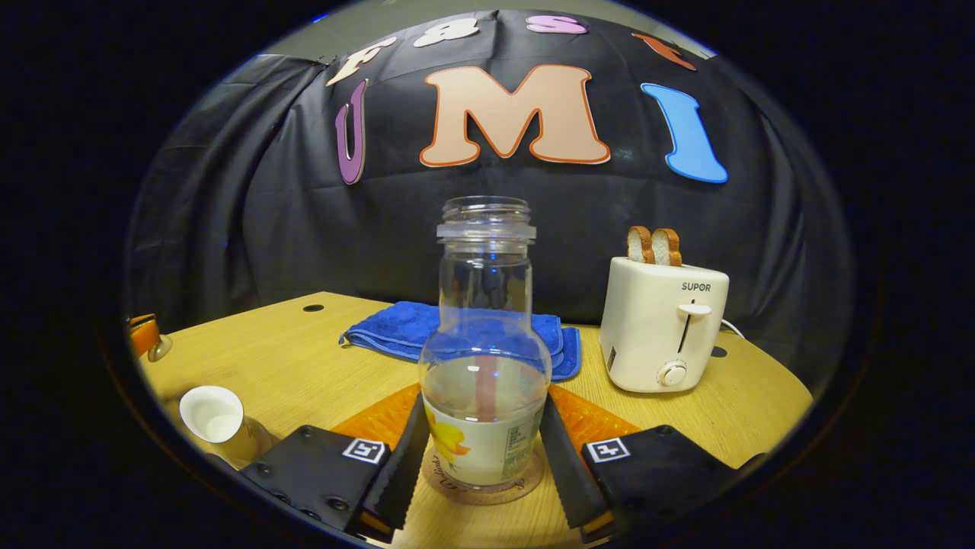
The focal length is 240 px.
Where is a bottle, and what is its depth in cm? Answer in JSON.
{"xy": [485, 359], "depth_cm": 9.2}
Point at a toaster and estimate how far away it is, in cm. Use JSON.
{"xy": [665, 300], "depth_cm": 19.1}
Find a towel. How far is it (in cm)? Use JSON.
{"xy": [394, 332], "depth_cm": 36.3}
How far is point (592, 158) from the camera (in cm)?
35.7
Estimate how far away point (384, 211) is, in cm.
50.6
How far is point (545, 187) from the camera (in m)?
0.399
